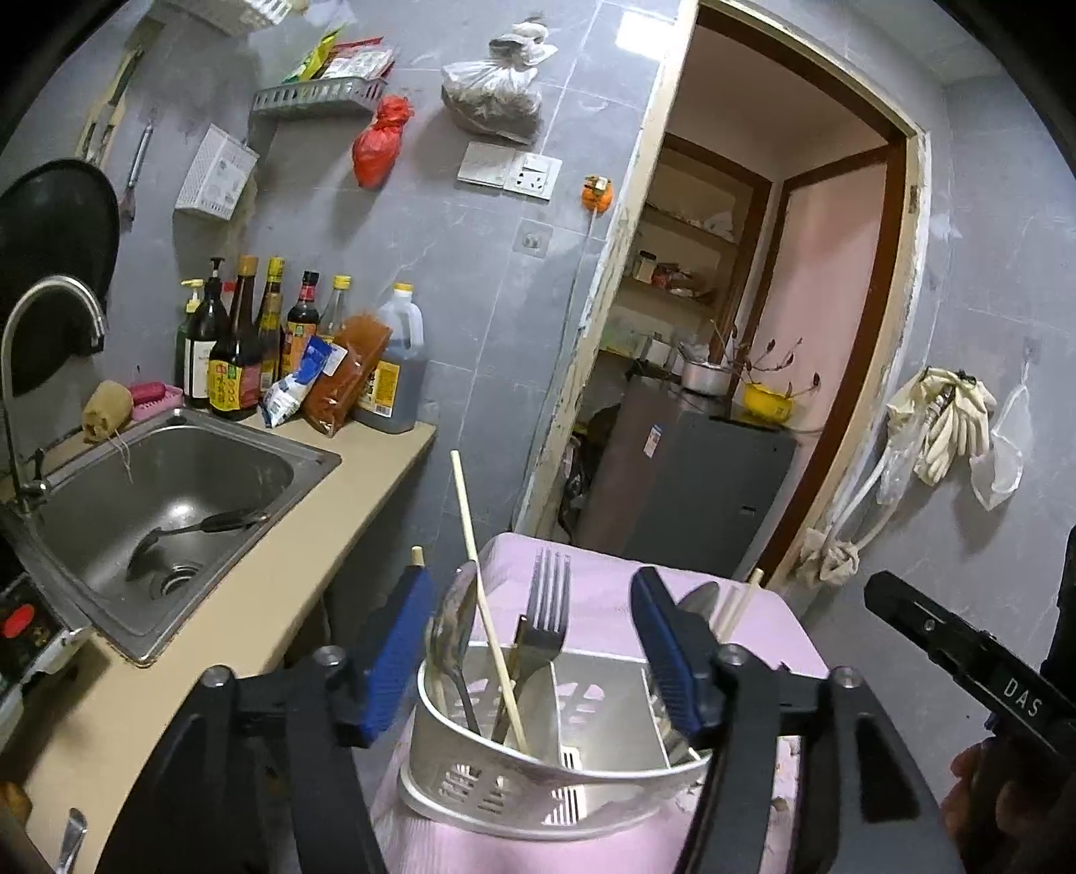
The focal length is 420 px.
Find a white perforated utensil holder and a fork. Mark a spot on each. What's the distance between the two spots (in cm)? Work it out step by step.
White perforated utensil holder: at (596, 775), depth ≈ 14.1 cm
Fork: at (539, 632), depth ≈ 19.7 cm
Offset in the image plane ≈ 5.5 cm
Depth offset = 19.7 − 14.1 = 5.6 cm
Straight-line distance = √(offset in the image plane² + depth offset²) = √(5.5² + 5.6²) = 7.8 cm
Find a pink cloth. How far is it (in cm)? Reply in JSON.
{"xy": [610, 635], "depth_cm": 38.9}
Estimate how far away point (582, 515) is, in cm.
181.5
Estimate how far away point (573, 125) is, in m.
0.554
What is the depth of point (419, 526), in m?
0.867
